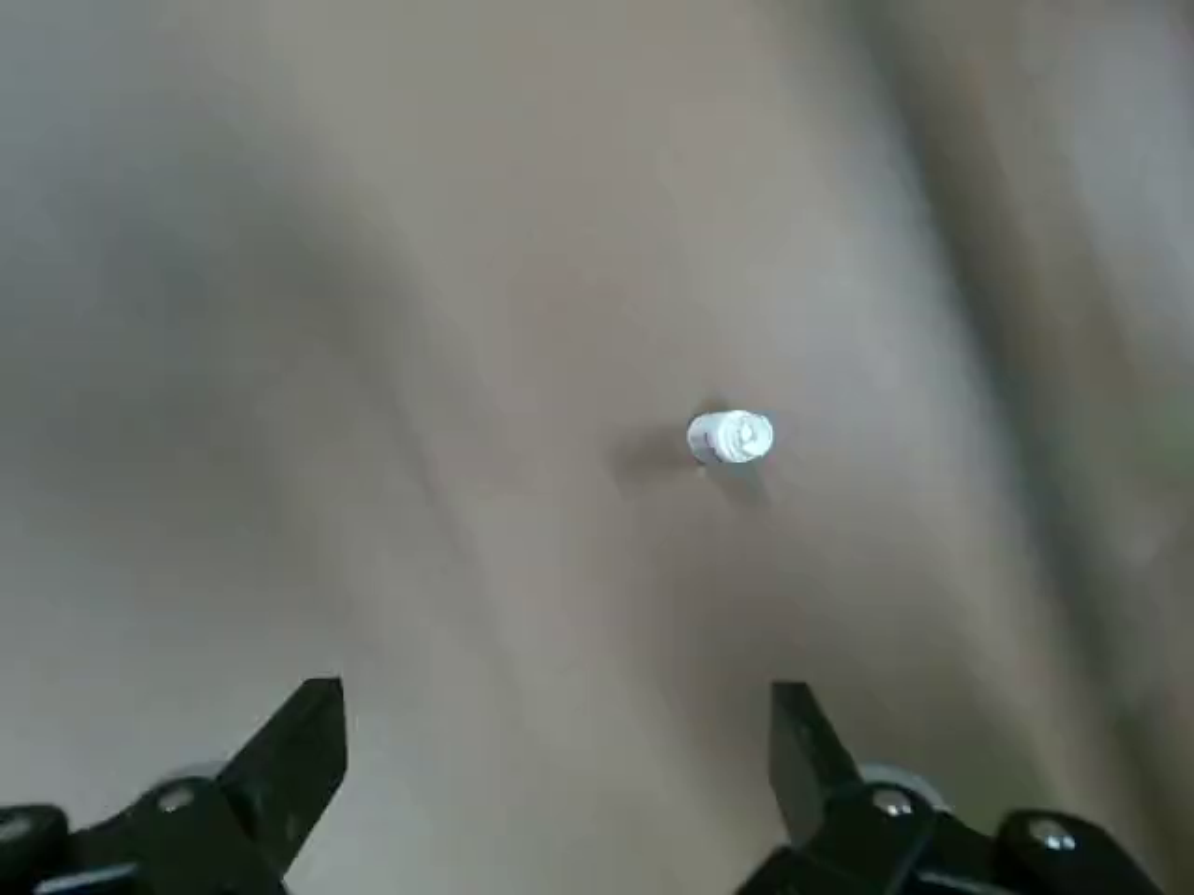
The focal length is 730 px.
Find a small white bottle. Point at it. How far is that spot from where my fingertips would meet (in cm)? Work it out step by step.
Where the fingertips would meet: pixel (561, 692), depth ≈ 15.6 cm
Small white bottle: pixel (735, 437), depth ≈ 44.9 cm
Forward = object depth - fingertip depth = 44.9 - 15.6 = 29.3 cm
Right of the fingertips ≈ 9.2 cm
Down from the fingertips ≈ -6.3 cm
Total distance = √(forward² + right² + down²) = √(29.3² + 9.2² + (-6.3)²) = 31.3 cm
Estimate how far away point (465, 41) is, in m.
0.43
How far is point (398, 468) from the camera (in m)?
0.41
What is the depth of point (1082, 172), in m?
0.70
